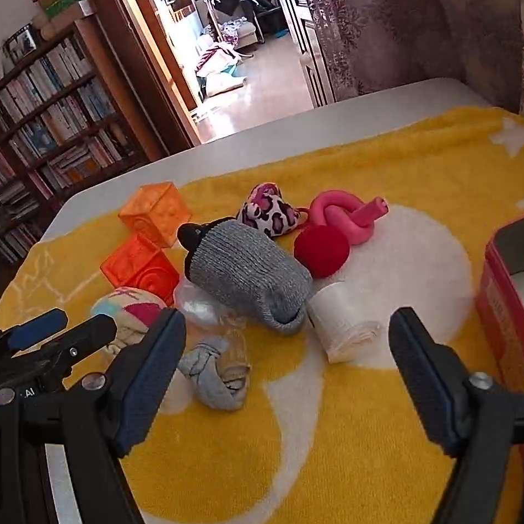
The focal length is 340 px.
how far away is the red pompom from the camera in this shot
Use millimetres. approx. 246 mm
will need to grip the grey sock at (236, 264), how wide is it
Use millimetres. approx. 56 mm
